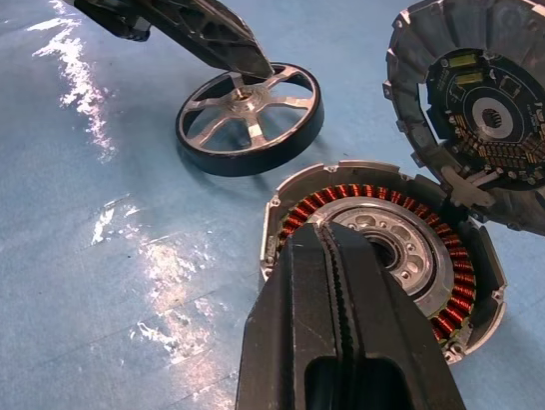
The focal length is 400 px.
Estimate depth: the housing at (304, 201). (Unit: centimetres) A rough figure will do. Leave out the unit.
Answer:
18
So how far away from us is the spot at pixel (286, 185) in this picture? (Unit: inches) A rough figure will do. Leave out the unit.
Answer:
7
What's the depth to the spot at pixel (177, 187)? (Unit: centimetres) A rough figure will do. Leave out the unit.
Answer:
22
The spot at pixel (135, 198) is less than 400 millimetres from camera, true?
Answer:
yep
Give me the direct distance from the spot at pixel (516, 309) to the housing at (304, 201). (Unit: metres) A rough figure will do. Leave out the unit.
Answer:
0.11
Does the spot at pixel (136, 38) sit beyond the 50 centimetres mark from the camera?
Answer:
nope
